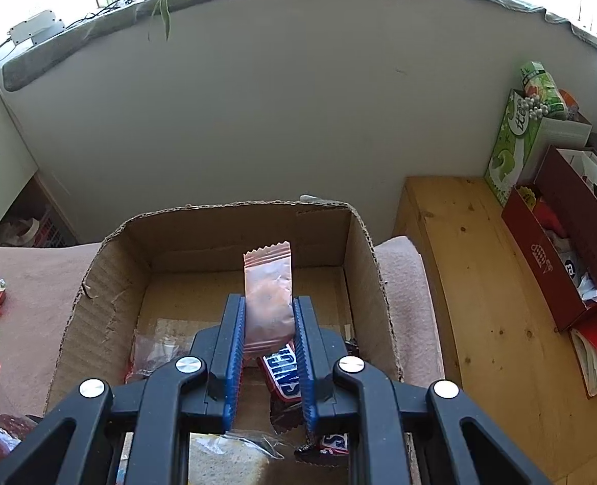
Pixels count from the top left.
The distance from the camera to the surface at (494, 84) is 49.7 centimetres.
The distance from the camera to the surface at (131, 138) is 58.6 centimetres.
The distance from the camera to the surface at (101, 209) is 75.0 centimetres.
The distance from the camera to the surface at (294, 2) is 40.5 centimetres.
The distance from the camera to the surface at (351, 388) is 7.6 centimetres.
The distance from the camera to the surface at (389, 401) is 6.7 centimetres.
